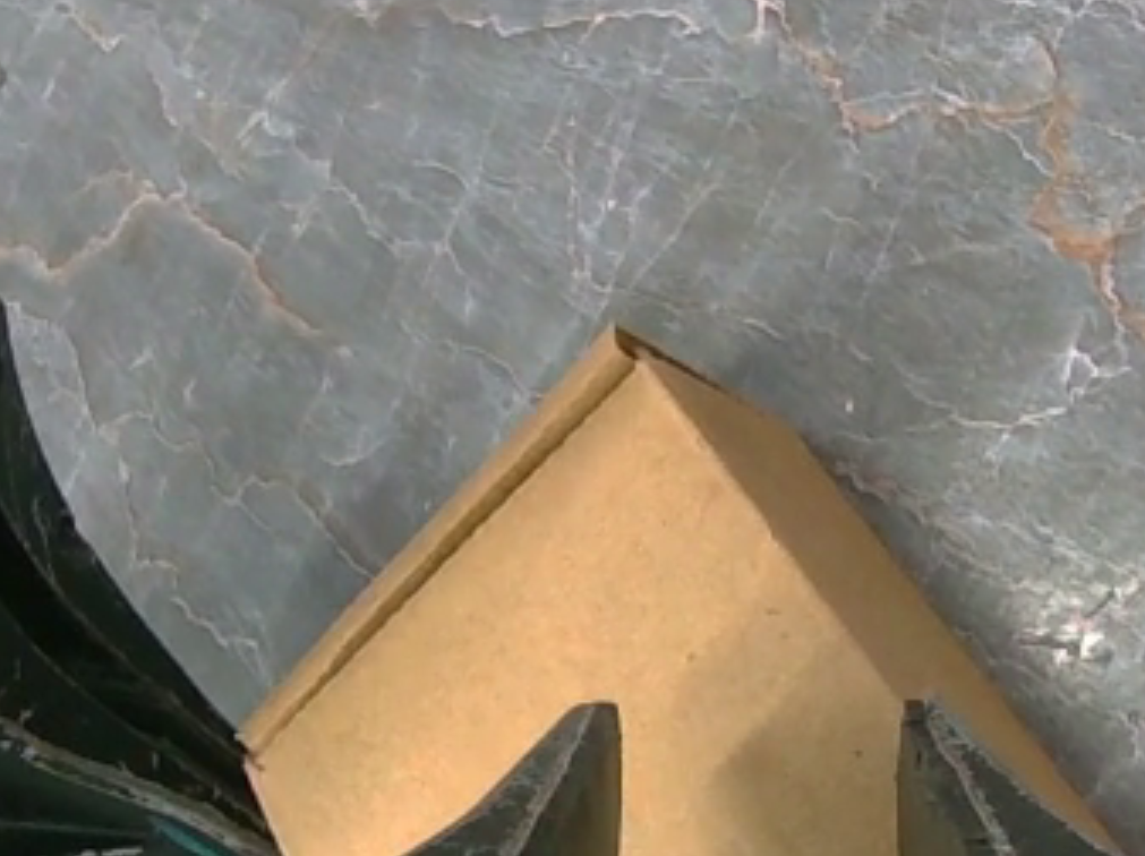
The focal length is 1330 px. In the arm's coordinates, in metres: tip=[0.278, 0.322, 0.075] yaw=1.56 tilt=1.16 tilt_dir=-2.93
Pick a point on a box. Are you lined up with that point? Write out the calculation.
Box: pixel (657, 558)
Going straight down, the gripper lands at: (800, 751)
Offset right in the picture ≈ -0.020 m
Offset up in the picture ≈ 0.026 m
Picture right, in the arm's axes = (cos(yaw), sin(yaw)) = (cos(1.56), sin(1.56)) = (0.011, 1.000)
Picture up, in the arm's axes = (-sin(yaw), cos(yaw)) = (-1.000, 0.011)
Move = offset right * picture right + offset up * picture up = -0.020 * (0.011, 1.000) + 0.026 * (-1.000, 0.011) = (-0.026, -0.020) m
New position = tip + move = (0.278, 0.322) + (-0.026, -0.020) = (0.252, 0.302) m
Length of the move = sqrt((-0.026)^2 + (-0.020)^2) = 0.033 m
Lined up (within 0.02 m)? 0.033 >= 0.02, so no
